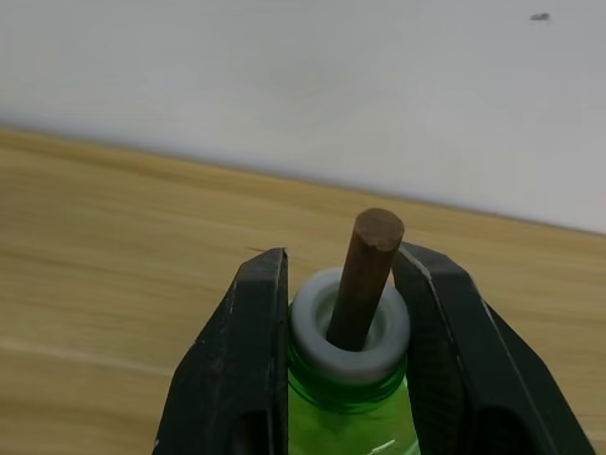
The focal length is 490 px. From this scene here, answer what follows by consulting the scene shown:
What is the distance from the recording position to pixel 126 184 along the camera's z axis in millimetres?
215

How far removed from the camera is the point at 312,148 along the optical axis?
0.236 m

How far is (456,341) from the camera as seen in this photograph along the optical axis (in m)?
0.067

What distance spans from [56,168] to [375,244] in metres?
0.191

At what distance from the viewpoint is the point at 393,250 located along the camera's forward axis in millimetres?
72

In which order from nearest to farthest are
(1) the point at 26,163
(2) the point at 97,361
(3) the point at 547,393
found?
(3) the point at 547,393 < (2) the point at 97,361 < (1) the point at 26,163

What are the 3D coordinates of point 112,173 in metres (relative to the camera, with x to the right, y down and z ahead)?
(-0.086, -0.024, 0.218)

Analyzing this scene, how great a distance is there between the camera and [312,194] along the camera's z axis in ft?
0.754

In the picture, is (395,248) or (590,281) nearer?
(395,248)

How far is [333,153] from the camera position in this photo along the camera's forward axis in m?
0.237

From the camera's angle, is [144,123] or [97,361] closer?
[97,361]

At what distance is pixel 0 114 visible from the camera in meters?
0.233

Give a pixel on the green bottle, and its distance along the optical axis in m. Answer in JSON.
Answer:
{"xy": [349, 409], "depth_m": 0.085}

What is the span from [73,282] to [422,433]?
0.150 m

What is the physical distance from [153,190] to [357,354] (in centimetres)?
15.8

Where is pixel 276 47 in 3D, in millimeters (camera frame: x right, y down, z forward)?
(-11, -74, 198)

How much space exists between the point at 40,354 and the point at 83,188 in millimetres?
76

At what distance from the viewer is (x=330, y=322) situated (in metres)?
0.087
